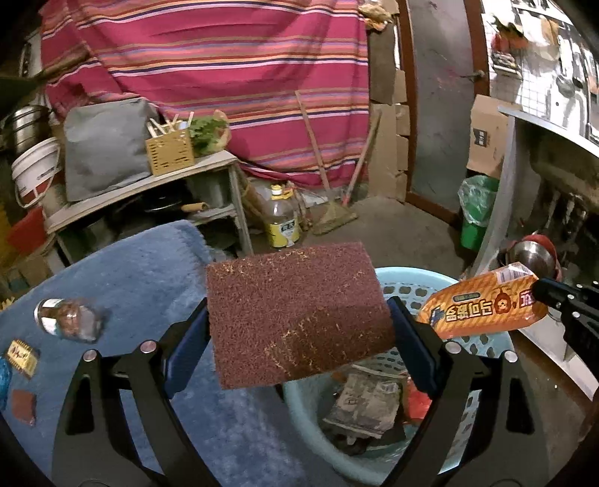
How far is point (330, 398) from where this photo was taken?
29.8 cm

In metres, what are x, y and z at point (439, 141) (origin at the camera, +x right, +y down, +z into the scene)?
(0.852, -0.593, 1.134)

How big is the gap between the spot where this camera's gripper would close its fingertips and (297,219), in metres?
1.011

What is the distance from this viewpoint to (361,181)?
5.075 ft

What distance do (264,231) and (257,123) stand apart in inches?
22.33

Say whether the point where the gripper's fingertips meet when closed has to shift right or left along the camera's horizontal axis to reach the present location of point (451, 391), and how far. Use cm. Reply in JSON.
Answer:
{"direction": "right", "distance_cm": 4.5}

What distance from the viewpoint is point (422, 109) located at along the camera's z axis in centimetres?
113.0

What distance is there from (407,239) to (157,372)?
130.9 cm

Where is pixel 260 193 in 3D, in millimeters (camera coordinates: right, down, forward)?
(-205, -240, 1195)

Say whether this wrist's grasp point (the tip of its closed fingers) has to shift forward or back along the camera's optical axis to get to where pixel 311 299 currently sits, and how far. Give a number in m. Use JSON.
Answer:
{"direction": "back", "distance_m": 0.029}

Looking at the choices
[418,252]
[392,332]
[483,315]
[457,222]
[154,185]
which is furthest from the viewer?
[457,222]

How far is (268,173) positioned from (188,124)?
2.002 ft

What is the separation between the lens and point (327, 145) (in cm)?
131.4

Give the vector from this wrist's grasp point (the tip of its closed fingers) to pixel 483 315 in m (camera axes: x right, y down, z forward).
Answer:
(0.163, 0.033, 0.017)

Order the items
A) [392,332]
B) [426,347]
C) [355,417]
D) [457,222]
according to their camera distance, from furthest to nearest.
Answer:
[457,222]
[355,417]
[392,332]
[426,347]

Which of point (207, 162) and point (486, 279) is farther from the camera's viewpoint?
point (207, 162)

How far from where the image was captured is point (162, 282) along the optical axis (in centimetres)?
27.6

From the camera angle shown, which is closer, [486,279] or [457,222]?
[486,279]

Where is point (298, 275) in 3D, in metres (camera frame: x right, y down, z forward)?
(-0.001, 0.017, 0.108)

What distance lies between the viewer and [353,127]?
1.331 m

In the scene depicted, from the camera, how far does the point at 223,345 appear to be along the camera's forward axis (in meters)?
0.088

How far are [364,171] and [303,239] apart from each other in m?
0.689

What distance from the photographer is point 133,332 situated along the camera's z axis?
0.205m

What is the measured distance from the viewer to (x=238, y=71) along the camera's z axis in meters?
0.875

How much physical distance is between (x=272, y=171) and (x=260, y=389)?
46.12 inches

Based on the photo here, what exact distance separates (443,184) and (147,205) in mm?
1576

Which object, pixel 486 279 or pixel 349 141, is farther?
pixel 349 141
